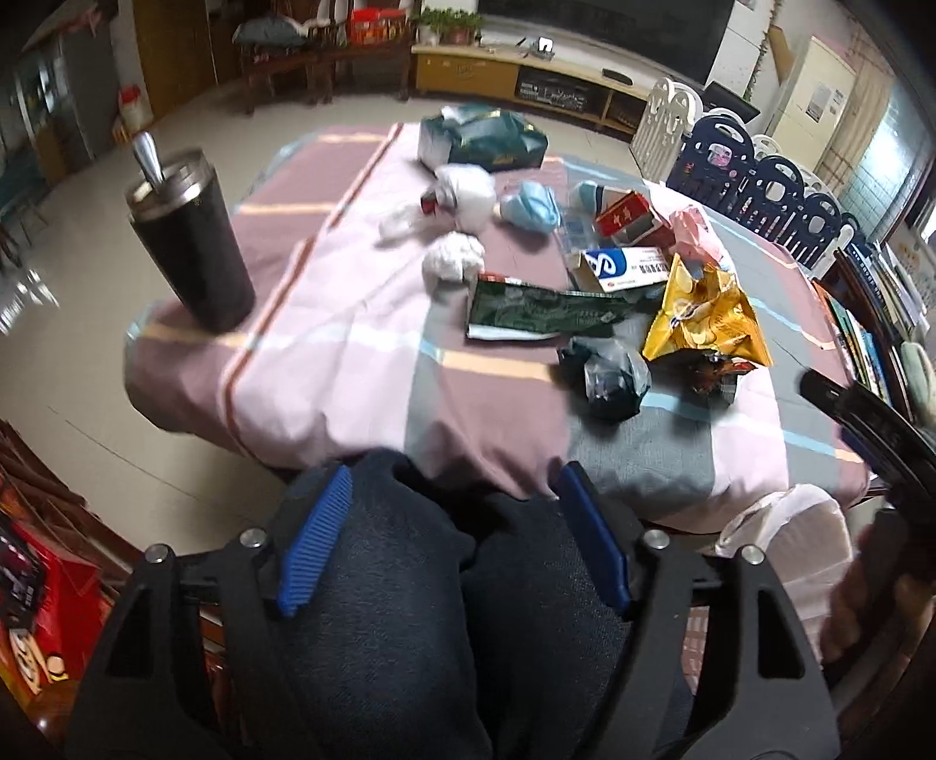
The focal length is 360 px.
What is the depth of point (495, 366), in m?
0.28
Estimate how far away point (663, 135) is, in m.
1.27
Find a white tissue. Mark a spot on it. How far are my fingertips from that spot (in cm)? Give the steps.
Where the fingertips would meet: at (452, 469), depth ≈ 13.1 cm
White tissue: at (453, 257), depth ≈ 28.8 cm
Forward = object depth - fingertip depth = 28.8 - 13.1 = 15.7 cm
Right of the fingertips ≈ 0.1 cm
Down from the fingertips ≈ -13.3 cm
Total distance = √(forward² + right² + down²) = √(15.7² + 0.1² + (-13.3)²) = 20.6 cm
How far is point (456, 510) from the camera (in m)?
0.26
